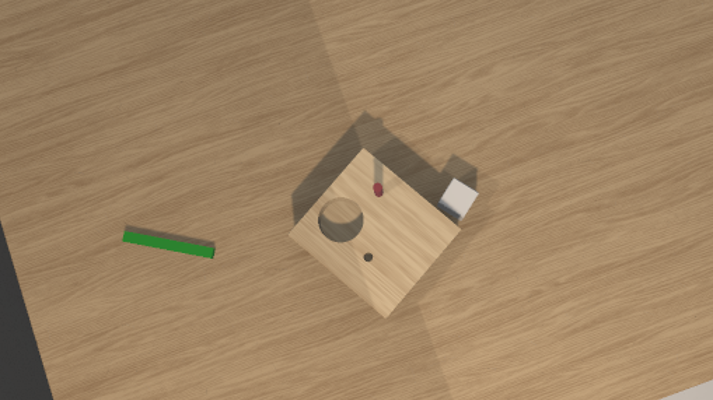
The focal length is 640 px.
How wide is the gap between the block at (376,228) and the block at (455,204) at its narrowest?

1.0 centimetres

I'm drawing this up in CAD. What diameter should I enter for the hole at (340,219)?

5.4 centimetres

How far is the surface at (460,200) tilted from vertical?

90 degrees

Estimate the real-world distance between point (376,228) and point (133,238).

30.7 centimetres

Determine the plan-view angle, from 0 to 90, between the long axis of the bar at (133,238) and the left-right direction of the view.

11 degrees

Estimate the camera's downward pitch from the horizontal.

80 degrees

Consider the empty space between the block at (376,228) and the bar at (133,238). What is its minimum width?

10.1 centimetres

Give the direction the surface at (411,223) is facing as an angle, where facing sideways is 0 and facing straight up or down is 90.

90 degrees

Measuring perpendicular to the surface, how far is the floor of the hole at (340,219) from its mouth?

2.4 centimetres

